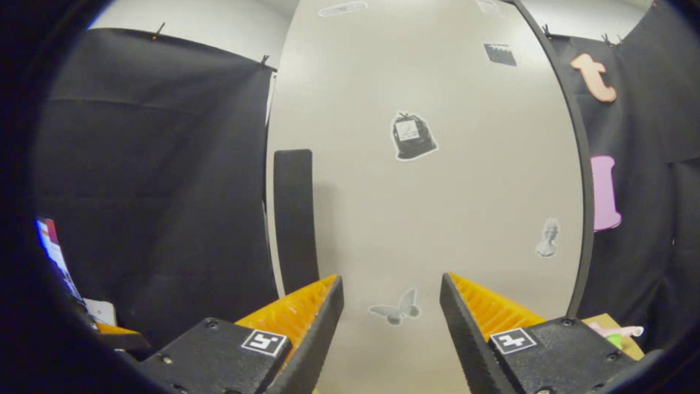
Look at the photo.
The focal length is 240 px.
How much extra distance from the camera does point x=196, y=183 have compared with point x=497, y=61?
=> 74.8 cm
How much extra distance from the camera does point x=245, y=43 have compared with point x=545, y=235?
=> 103.5 cm
Can you tell if point x=590, y=193 is more than 10 cm away from the camera? (Y/N)
=> Y
